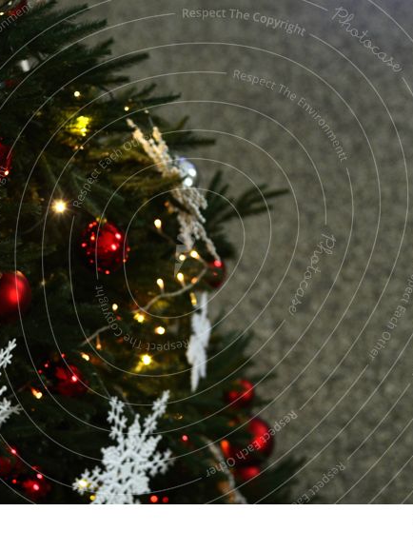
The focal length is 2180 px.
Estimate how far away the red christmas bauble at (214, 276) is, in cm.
286.2
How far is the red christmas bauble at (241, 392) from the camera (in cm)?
298.7
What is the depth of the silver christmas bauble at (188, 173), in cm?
274.3
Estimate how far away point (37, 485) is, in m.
2.598
